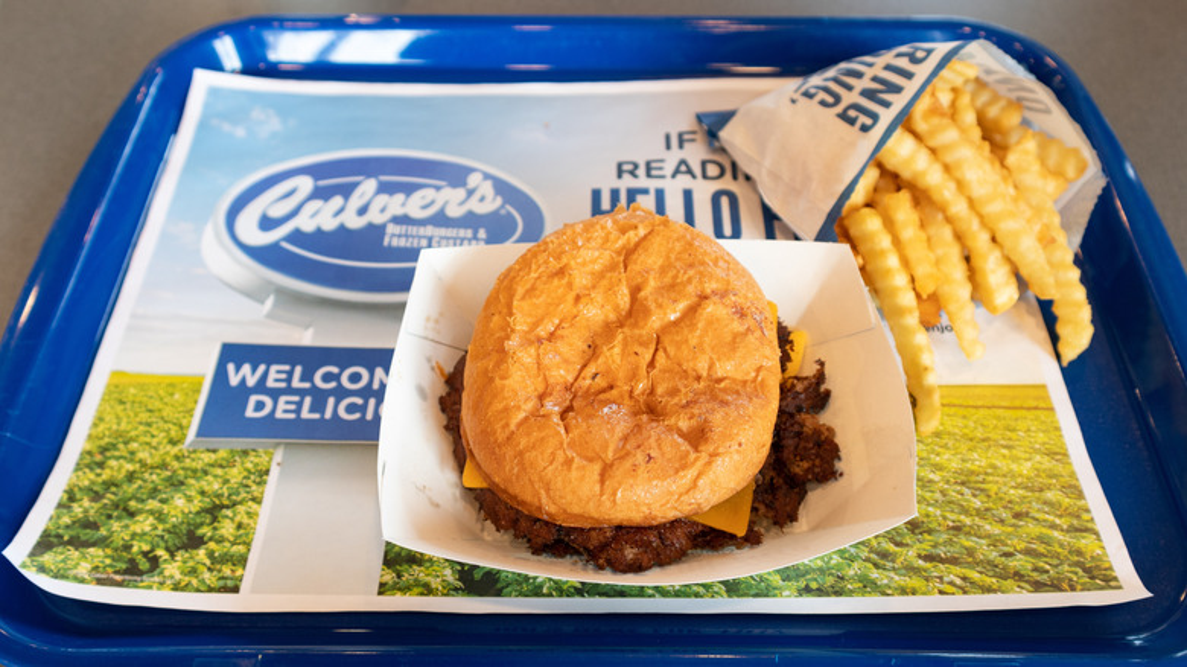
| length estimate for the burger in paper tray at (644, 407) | 6.2 inches |
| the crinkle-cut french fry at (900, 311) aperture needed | 0.5 inches |
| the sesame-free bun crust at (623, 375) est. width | 3.8 inches |
